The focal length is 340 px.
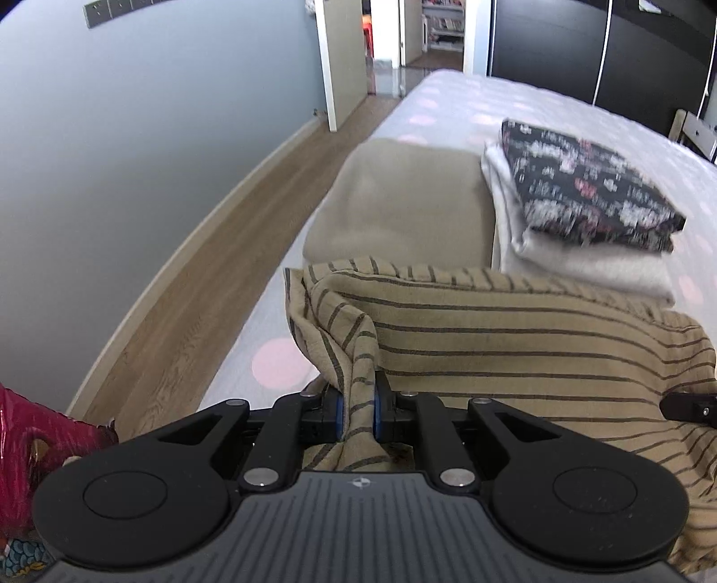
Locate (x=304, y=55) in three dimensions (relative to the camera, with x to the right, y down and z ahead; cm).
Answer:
(-28.9, -122.4, 133.3)

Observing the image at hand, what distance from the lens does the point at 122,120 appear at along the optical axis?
68.3 centimetres

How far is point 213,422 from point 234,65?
1.383m

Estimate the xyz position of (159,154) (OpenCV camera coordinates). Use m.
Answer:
(-0.649, -0.471, 0.857)

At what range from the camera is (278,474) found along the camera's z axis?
2.37 inches

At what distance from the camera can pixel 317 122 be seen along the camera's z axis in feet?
5.404

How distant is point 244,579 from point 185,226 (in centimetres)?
122.2

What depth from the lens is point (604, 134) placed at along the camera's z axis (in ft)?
2.671

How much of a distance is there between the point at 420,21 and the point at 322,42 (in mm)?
2468

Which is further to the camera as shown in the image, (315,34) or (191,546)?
(315,34)

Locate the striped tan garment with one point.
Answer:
[471, 332]

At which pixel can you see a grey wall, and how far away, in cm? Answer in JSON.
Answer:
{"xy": [135, 135], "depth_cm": 74.4}

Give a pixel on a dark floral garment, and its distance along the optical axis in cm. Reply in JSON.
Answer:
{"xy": [587, 184], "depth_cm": 29.3}

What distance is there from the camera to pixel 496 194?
1.179ft

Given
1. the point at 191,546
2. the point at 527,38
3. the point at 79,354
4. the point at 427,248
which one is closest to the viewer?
the point at 191,546

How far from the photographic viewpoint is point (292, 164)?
1.440 m

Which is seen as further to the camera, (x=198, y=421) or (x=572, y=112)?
(x=572, y=112)

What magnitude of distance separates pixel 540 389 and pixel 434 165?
0.400m

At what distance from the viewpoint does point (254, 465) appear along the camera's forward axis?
63mm

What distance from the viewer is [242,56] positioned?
100.2 centimetres

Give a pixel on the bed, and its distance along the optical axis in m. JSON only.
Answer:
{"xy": [560, 108], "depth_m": 0.929}
